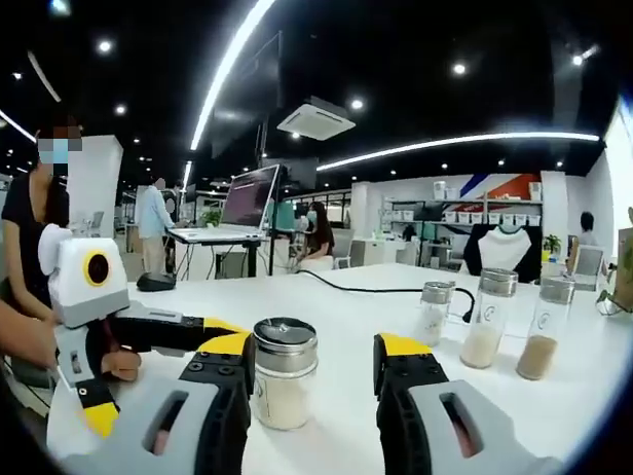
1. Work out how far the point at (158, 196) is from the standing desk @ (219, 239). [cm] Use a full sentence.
A string stretched from the point at (158, 196) to the standing desk @ (219, 239) would measure 240.5 centimetres.
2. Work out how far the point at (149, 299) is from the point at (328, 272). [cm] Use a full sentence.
A string stretched from the point at (149, 299) to the point at (328, 272) would measure 58.1 centimetres.
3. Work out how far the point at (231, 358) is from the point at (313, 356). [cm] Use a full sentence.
A string stretched from the point at (231, 358) to the point at (313, 356) would measure 6.6 centimetres.
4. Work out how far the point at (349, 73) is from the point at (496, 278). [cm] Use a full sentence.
A string stretched from the point at (349, 73) to the point at (496, 278) would measure 292.6 centimetres.
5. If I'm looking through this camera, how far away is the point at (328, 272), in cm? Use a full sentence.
Seen from the camera, the point at (328, 272) lies at a depth of 76.8 centimetres.
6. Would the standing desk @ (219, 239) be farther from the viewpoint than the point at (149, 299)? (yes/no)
yes
